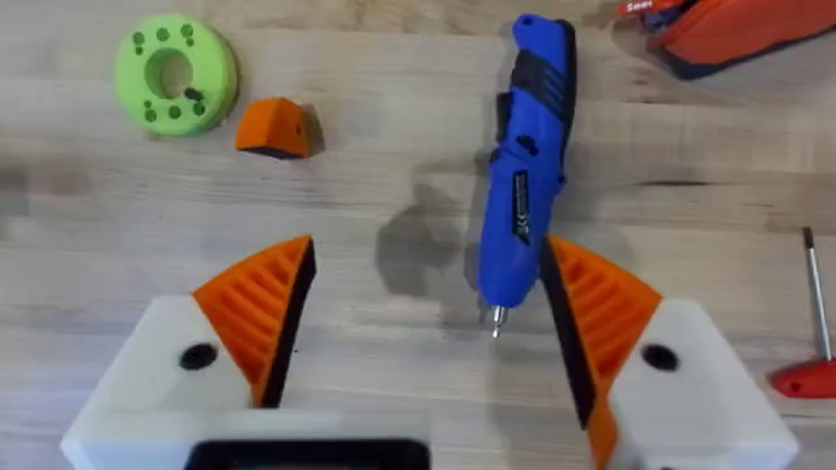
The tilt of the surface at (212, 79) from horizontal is 2°.
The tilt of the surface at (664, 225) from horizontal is 0°.
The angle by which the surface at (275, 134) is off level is 86°.
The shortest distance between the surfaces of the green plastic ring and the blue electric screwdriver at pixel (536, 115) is 7.7 inches.
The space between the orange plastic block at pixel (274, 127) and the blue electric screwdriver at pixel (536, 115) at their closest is 5.1 inches.
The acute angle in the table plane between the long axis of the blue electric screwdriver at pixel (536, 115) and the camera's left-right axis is 83°.
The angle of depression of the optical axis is 83°.
